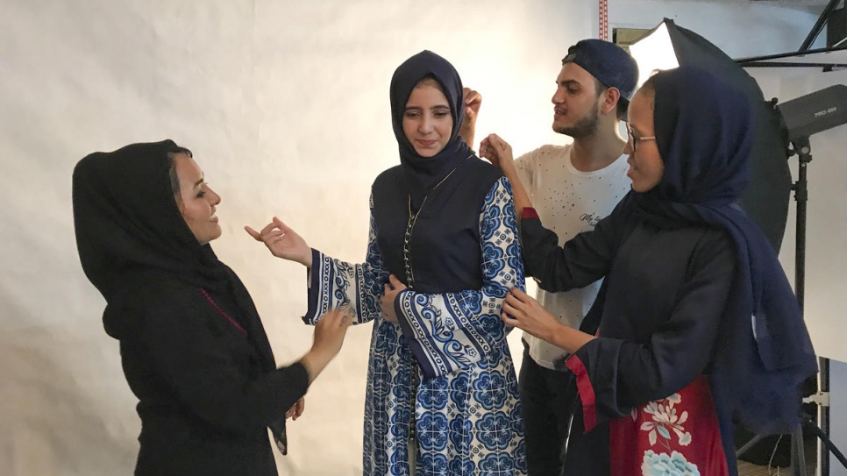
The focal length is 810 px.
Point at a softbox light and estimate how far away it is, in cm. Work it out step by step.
Location: (765, 118)
Opposite edges: (665, 18), (787, 216)
Apparent size = √((787 - 665)² + (216 - 18)²) = 233 px
True size ≈ 64.4 cm
Distance from the camera = focal length × true size / apparent size = 810 × 64.4 / 233 = 223.9 cm
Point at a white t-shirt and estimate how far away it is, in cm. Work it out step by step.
Location: (567, 219)
Opposite edges: (553, 368), (571, 145)
Apparent size = √((571 - 553)² + (368 - 145)²) = 224 px
True size ≈ 58.4 cm
Distance from the camera = focal length × true size / apparent size = 810 × 58.4 / 224 = 211.2 cm
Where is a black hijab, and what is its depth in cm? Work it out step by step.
Location: (760, 277)
Opposite edges: (681, 67), (784, 429)
Apparent size = √((784 - 681)² + (429 - 67)²) = 376 px
True size ≈ 73.9 cm
Distance from the camera = focal length × true size / apparent size = 810 × 73.9 / 376 = 159.2 cm
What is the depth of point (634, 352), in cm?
162.5
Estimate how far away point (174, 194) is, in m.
1.614
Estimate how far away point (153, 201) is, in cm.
157.0
